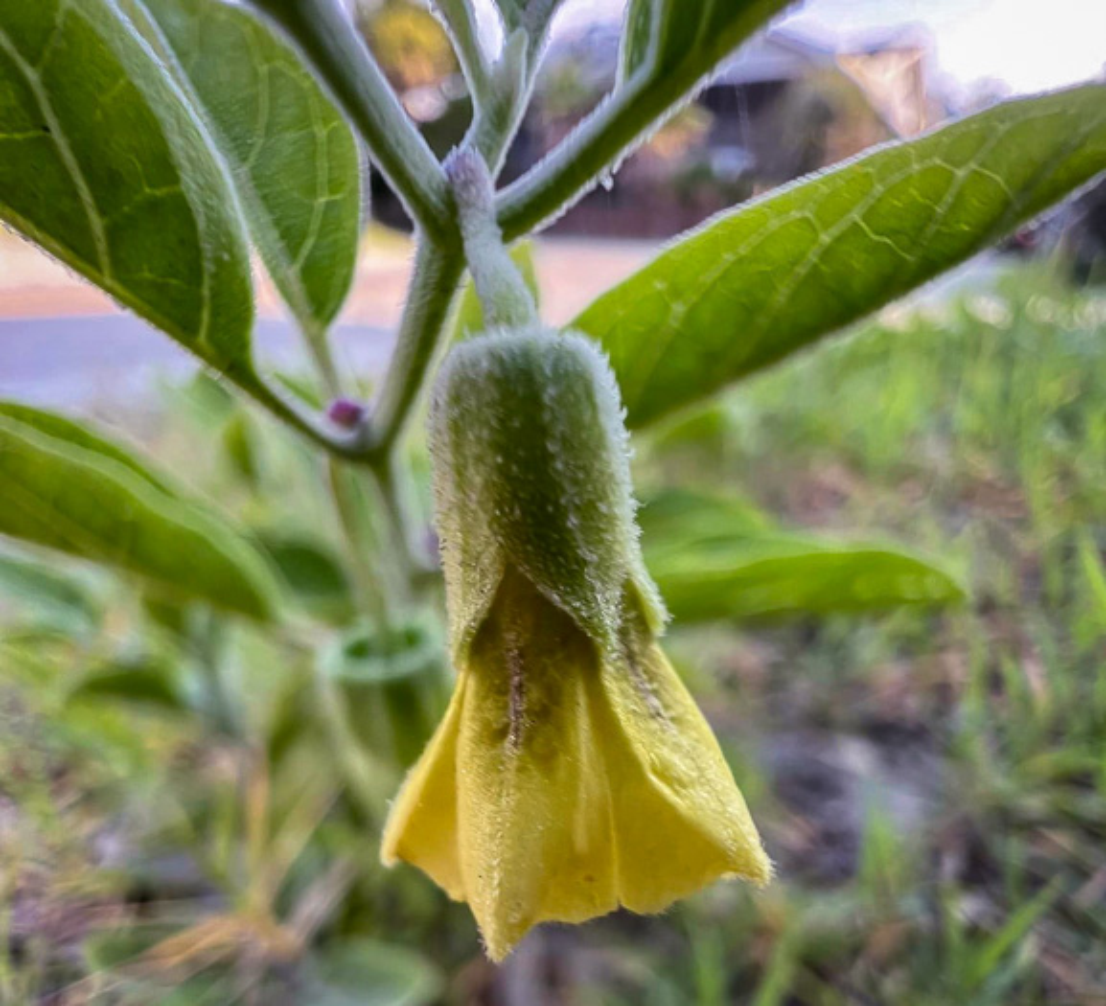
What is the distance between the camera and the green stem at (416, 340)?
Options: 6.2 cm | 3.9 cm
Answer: 6.2 cm
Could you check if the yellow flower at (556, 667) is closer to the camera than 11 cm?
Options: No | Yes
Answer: Yes
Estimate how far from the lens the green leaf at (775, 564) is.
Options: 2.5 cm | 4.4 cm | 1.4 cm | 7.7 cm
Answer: 7.7 cm
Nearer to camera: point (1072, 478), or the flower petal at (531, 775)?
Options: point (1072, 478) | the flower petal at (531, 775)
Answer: the flower petal at (531, 775)
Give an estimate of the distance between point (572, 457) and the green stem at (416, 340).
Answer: 1.1 cm
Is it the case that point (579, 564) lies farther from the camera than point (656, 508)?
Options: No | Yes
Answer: No
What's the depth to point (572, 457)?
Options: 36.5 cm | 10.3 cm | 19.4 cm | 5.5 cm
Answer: 5.5 cm
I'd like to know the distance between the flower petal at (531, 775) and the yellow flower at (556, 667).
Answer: 0.4 cm
